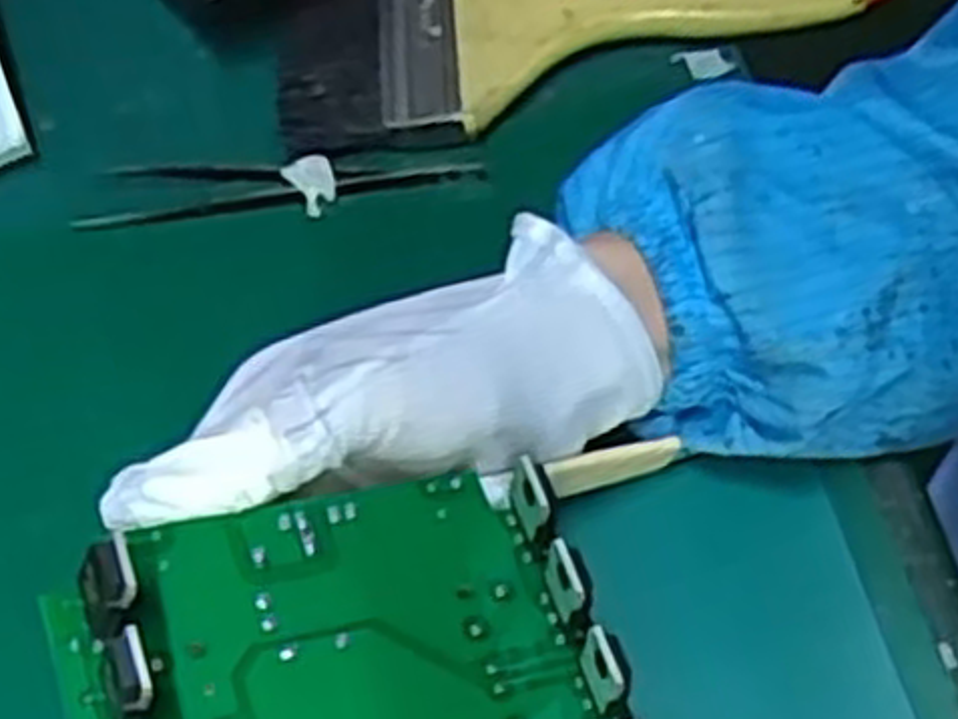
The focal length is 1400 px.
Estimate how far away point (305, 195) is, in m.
0.448
